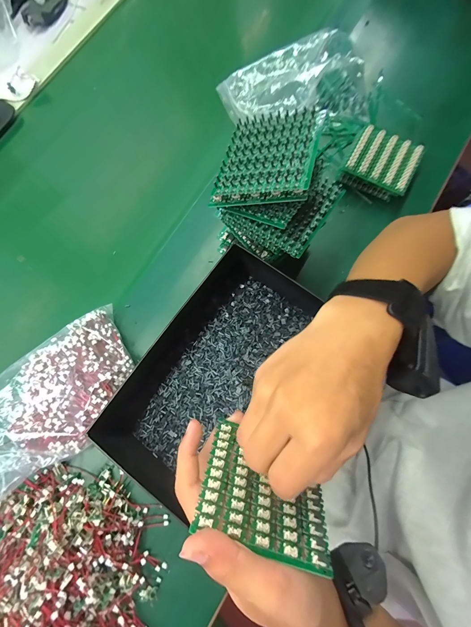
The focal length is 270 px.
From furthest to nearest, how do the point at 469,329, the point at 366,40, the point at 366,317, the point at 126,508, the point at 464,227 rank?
1. the point at 366,40
2. the point at 126,508
3. the point at 469,329
4. the point at 464,227
5. the point at 366,317

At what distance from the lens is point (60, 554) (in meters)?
0.263

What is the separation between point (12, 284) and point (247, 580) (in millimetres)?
698

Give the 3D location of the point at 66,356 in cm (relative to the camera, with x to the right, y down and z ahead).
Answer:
(-19.3, 4.9, 30.8)

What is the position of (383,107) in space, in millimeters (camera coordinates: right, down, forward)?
(232, -324, 423)

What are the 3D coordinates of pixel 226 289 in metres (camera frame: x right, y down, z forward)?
(-0.011, -0.029, 0.328)

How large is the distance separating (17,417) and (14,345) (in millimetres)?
413

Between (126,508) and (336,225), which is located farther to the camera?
(336,225)

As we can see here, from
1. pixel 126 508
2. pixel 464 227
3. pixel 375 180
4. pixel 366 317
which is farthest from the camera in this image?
pixel 375 180

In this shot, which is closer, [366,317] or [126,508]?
[366,317]

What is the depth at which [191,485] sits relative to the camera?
0.182 meters

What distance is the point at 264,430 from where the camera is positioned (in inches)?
6.13

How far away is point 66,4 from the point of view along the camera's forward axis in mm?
566

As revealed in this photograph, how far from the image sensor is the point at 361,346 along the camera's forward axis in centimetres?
16.7

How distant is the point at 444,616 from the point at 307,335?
26.3 cm

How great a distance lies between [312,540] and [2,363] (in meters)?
0.678

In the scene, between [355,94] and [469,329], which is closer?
[469,329]

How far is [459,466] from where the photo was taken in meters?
0.313

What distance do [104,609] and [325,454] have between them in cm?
32.9

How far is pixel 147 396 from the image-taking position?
297 mm

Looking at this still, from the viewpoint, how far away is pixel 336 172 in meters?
0.387

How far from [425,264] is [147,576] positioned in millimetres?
452

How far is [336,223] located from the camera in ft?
1.259
